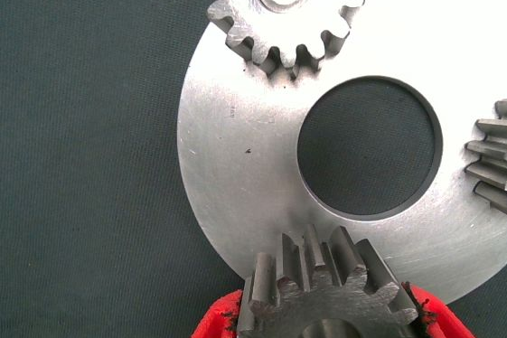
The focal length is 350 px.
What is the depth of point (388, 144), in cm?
12.6
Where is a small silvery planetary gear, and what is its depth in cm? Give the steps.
Position in the image: (328, 314)
Endpoints: (239, 322), (410, 322)
Apparent size = 410 - 239 = 171 px
True size ≈ 3.8 cm
Depth = focal length · true size / apparent size = 350 · 3.8 / 171 = 7.8 cm
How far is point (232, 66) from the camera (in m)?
0.115
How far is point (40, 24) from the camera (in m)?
0.121
